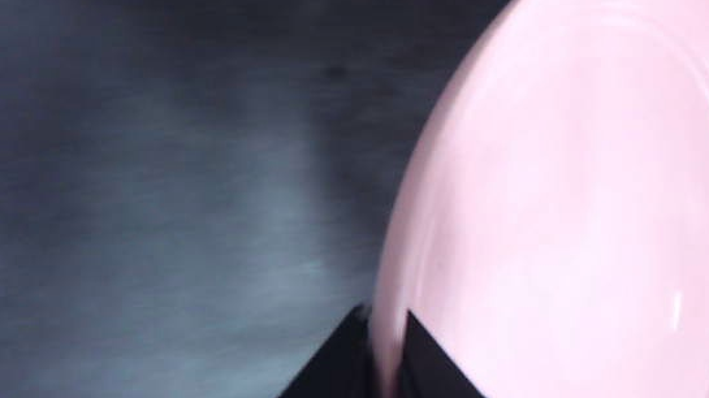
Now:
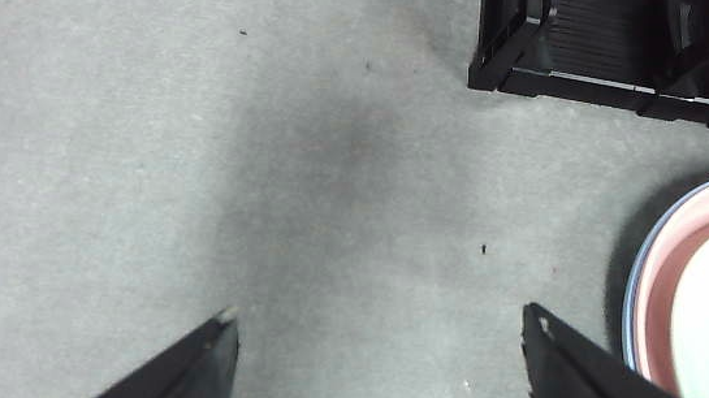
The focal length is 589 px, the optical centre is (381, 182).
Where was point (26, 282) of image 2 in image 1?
out of view
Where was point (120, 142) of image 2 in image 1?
out of view
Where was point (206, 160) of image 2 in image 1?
out of view
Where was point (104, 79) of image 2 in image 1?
out of view
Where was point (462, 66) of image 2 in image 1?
out of view
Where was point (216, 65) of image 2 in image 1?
out of view
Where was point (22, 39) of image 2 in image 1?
out of view
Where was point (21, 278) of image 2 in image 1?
out of view
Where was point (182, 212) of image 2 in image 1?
out of view
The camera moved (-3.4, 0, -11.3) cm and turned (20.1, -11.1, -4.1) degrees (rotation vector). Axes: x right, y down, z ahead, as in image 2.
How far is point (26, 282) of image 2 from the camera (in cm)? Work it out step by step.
In image 1: out of view, so can't triangulate
Depth ≈ 28.4 cm
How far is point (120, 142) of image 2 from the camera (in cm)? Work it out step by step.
In image 1: out of view, so can't triangulate
Depth ≈ 30.7 cm
